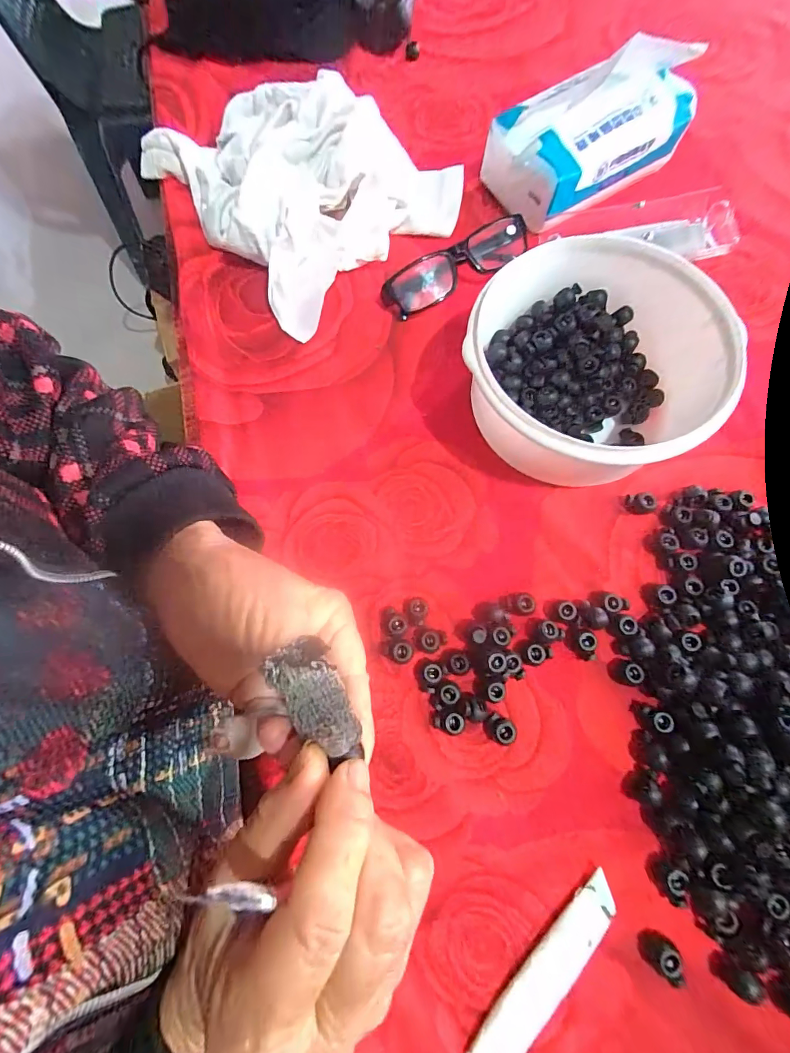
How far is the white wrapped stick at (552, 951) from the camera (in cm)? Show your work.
Opposite edges: (603, 871), (474, 1052)
True size ≈ 11.6 cm
Size in pixels = √((603 - 474)² + (1052 - 871)²) = 222 px
Focal length ≈ 420 px
Depth = focal length · true size / size in pixels = 420 · 11.6 / 222 = 21.9 cm
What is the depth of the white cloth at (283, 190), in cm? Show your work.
Opposite edges: (146, 134), (318, 325)
True size ≈ 23.1 cm
Size in pixels = √((318 - 146)² + (325 - 134)²) = 257 px
Depth = focal length · true size / size in pixels = 420 · 23.1 / 257 = 37.8 cm
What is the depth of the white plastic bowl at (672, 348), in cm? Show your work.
Opposite edges: (461, 357), (747, 357)
True size ≈ 20.1 cm
Size in pixels = 747 - 461 = 286 px
Depth = focal length · true size / size in pixels = 420 · 20.1 / 286 = 29.5 cm
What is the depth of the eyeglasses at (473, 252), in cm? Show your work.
Opposite edges: (383, 304), (526, 227)
True size ≈ 13.8 cm
Size in pixels = √((526 - 383)² + (304 - 227)²) = 162 px
Depth = focal length · true size / size in pixels = 420 · 13.8 / 162 = 35.8 cm
